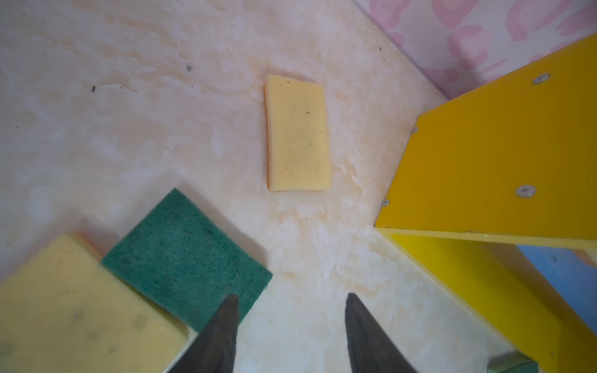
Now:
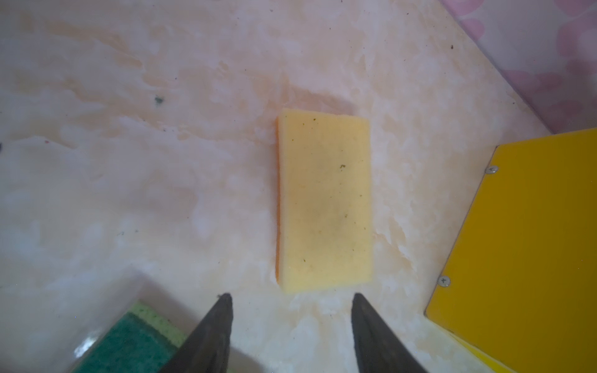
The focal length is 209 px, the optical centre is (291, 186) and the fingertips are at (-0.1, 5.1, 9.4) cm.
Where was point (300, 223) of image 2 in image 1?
[282, 145]
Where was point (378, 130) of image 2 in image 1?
[332, 98]
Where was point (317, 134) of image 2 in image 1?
[290, 91]
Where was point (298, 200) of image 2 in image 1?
[280, 130]
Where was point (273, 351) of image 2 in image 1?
[268, 237]
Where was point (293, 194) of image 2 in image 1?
[277, 127]
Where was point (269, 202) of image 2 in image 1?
[260, 138]
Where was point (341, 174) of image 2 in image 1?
[307, 117]
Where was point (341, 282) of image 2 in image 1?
[311, 185]
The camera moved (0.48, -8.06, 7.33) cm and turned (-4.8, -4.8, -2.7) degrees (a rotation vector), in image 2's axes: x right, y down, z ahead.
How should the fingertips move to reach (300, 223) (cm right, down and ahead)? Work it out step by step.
In image 1: (282, 145)
Lens distortion: small, but non-square pixels can throw off triangulation
Depth ≈ 13.9 cm
Right of the camera ≈ 0.7 cm
Down from the camera ≈ 2.3 cm
From the fingertips = (right, down, depth) - fingertips = (0.7, 2.3, 13.9) - (-0.1, 5.1, 9.4) = (0.8, -2.8, 4.5) cm
Would the fingertips close on that exact spot? no
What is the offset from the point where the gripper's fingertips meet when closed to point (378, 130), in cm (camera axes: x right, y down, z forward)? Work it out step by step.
In image 1: (332, 98)
Lens distortion: small, but non-square pixels can throw off triangulation
Depth ≈ 18.7 cm
Right of the camera ≈ 7.9 cm
Down from the camera ≈ -4.7 cm
From the fingertips = (right, down, depth) - fingertips = (7.9, -4.7, 18.7) - (-0.1, 5.1, 9.4) = (8.0, -9.8, 9.3) cm
Would the fingertips close on that exact spot? no
